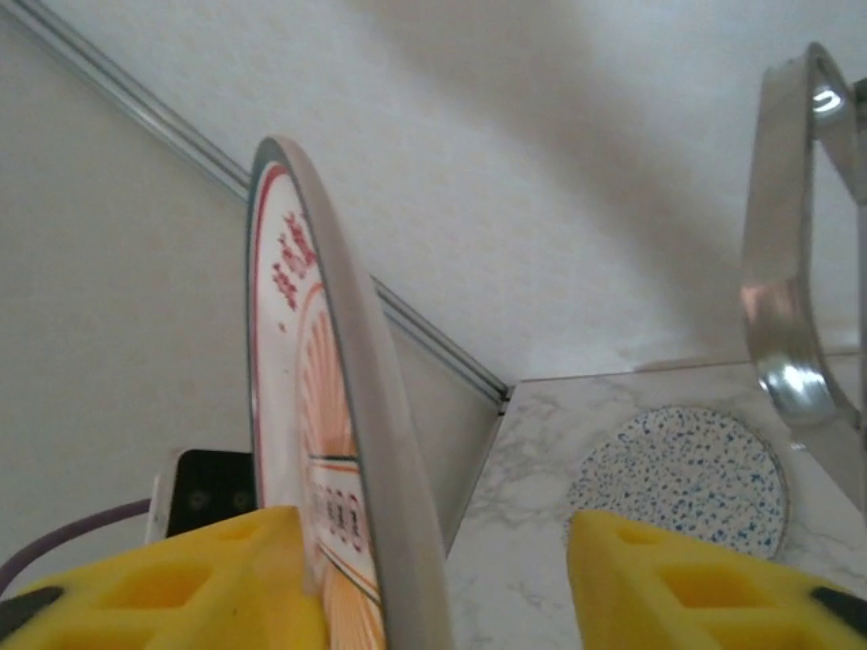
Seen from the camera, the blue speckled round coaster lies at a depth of 58 centimeters.
